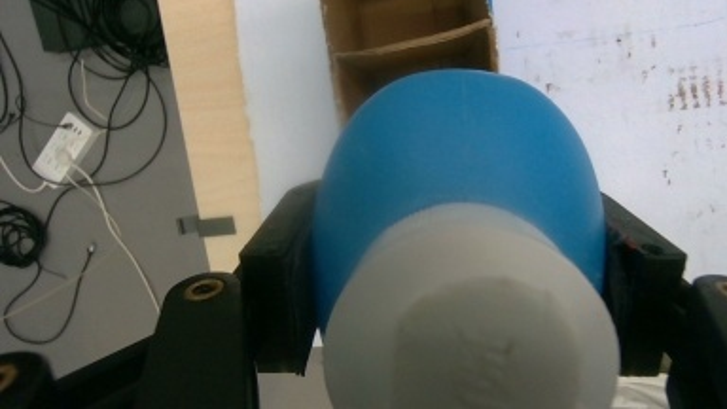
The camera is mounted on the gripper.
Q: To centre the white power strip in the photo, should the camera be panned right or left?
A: left
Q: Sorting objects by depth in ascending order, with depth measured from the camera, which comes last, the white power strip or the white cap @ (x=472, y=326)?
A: the white power strip
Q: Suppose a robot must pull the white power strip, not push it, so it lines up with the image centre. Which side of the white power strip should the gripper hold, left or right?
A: right
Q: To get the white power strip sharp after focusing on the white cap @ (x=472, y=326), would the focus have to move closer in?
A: no
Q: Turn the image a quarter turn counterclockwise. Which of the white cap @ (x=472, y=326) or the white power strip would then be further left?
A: the white power strip
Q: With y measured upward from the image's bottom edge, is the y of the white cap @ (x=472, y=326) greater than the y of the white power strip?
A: no
